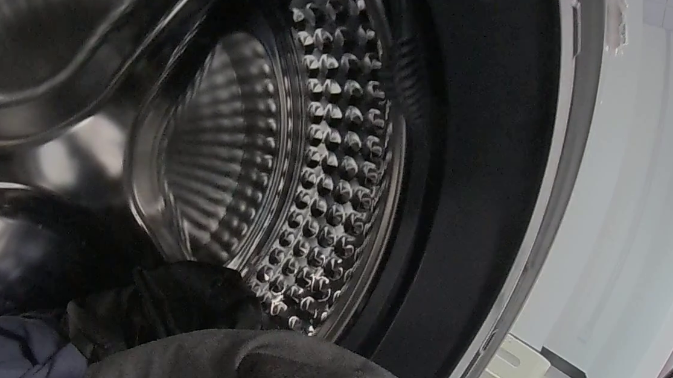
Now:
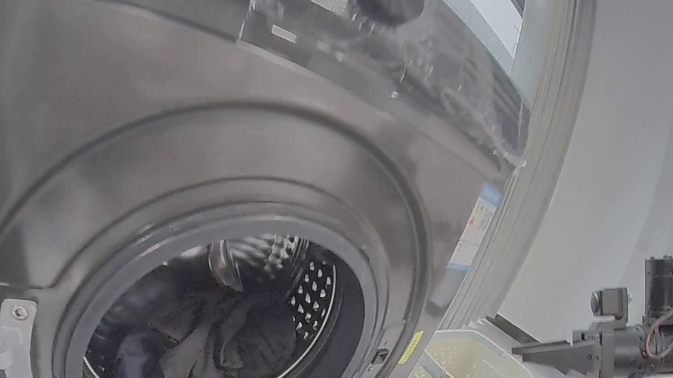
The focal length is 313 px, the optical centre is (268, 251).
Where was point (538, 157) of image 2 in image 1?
hidden
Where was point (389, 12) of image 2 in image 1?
out of view
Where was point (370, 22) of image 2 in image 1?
out of view
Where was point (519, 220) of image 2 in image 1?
hidden
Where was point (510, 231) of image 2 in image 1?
hidden
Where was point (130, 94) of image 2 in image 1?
out of view
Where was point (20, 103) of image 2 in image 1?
out of view
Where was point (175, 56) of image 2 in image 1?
out of view
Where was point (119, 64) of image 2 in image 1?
out of view
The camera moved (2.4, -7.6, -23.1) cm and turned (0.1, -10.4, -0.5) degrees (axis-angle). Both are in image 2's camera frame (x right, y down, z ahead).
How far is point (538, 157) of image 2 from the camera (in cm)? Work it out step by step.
Same point in image 1: hidden, so can't triangulate
Depth: about 139.7 cm
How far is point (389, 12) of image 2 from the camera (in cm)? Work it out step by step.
Same point in image 1: out of view, so can't triangulate
Depth: about 16.8 cm
